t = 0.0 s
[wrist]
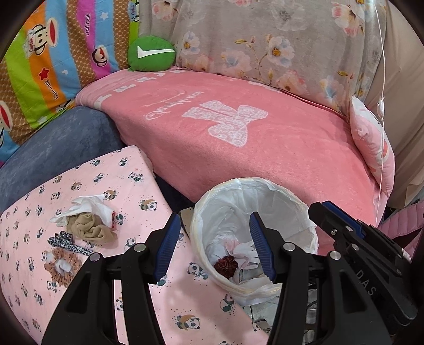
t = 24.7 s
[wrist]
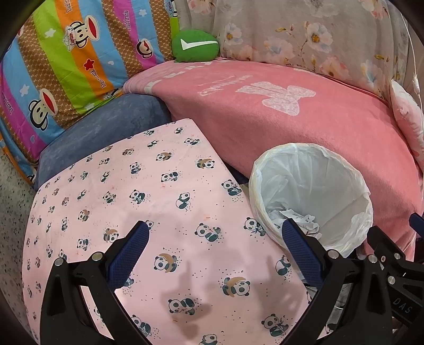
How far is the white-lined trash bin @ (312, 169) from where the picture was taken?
The camera is 0.342 m from the white-lined trash bin @ (312, 169).
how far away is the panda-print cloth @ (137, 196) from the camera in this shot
0.278 m or so.
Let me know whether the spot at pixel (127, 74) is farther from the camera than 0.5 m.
Yep
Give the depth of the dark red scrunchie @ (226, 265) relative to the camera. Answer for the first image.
It's roughly 0.398 m from the lens.
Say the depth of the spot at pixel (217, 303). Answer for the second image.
Roughly 0.155 m.
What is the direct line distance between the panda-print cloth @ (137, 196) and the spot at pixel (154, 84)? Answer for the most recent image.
roughly 0.619 m
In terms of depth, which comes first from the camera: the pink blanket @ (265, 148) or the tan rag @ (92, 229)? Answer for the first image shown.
The tan rag, it seems.
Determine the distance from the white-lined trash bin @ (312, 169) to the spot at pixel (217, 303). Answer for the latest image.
Around 0.342 m.
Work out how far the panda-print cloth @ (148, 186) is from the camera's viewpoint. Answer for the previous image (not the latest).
I'd estimate 0.330 m.
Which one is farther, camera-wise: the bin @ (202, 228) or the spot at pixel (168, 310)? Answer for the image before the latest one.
The more distant is the bin @ (202, 228).
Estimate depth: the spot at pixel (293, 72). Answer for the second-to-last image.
Looks like 0.664 m.
